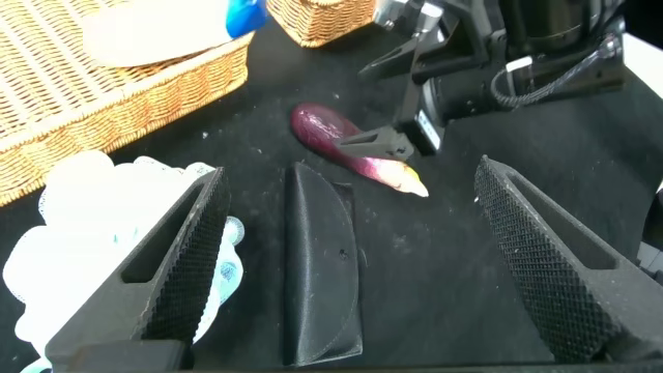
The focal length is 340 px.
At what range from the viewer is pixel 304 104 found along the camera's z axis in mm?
355

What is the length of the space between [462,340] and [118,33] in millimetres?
436

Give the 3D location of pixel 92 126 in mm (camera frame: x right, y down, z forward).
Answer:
(-188, -47, 268)

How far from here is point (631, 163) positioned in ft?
1.635

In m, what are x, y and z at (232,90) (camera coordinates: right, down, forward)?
(-0.102, -0.104, 0.369)

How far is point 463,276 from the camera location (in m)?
0.353

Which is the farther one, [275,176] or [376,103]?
[376,103]

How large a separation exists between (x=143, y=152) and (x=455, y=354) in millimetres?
353

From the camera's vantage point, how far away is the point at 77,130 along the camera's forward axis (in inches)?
10.22

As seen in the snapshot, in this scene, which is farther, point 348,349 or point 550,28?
point 348,349

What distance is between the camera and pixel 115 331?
6.3 cm

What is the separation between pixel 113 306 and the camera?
6.8 cm

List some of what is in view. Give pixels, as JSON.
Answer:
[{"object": "black glasses case", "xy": [322, 269]}]

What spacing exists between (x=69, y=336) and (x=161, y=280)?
0.018 meters

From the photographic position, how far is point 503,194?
0.104 m

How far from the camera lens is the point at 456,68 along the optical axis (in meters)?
0.249

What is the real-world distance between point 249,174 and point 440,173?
0.224 m

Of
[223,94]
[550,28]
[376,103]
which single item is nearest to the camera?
[550,28]
